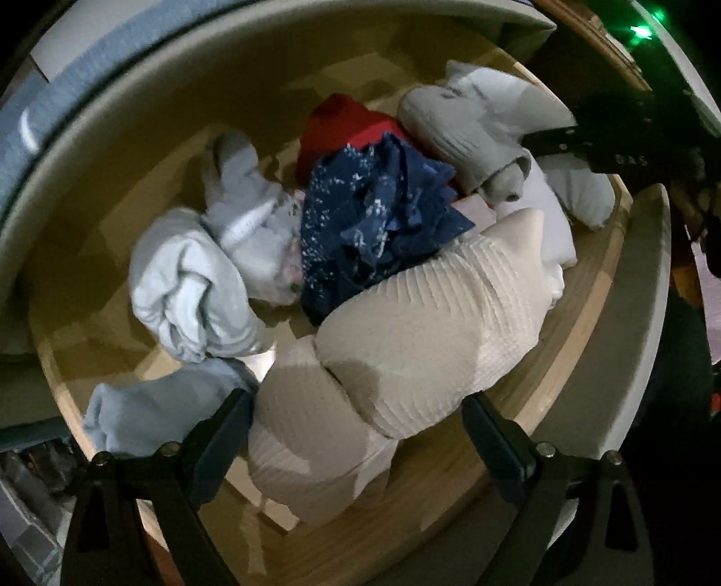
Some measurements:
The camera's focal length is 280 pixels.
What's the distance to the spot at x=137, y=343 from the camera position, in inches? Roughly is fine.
6 inches.
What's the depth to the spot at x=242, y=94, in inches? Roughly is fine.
7 inches.
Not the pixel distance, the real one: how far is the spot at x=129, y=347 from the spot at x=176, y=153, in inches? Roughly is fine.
7 inches.
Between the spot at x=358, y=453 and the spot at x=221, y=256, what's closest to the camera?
The spot at x=358, y=453.
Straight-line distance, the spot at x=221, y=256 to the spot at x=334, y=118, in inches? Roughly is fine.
4 inches.
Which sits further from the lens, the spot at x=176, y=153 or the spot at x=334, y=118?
The spot at x=176, y=153.
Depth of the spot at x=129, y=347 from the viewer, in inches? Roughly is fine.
6 inches.
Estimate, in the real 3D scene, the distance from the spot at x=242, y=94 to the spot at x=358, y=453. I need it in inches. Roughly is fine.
11 inches.
